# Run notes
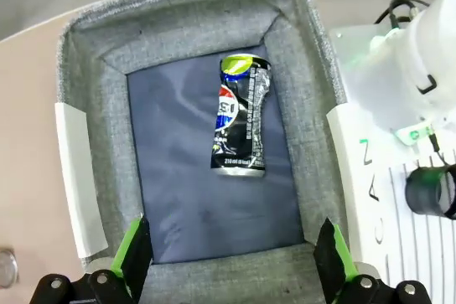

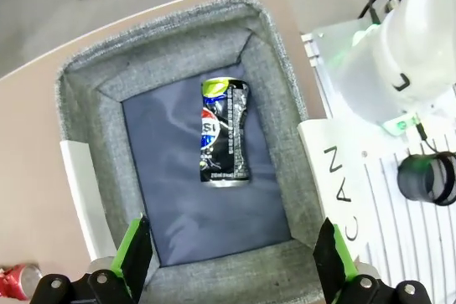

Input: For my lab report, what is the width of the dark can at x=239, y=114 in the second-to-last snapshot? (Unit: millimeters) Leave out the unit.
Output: 41
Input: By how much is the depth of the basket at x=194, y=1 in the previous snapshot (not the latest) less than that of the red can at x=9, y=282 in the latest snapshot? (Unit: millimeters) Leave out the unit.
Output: 93
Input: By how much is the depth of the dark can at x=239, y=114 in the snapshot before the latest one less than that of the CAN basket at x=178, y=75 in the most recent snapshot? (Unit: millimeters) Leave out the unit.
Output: 79
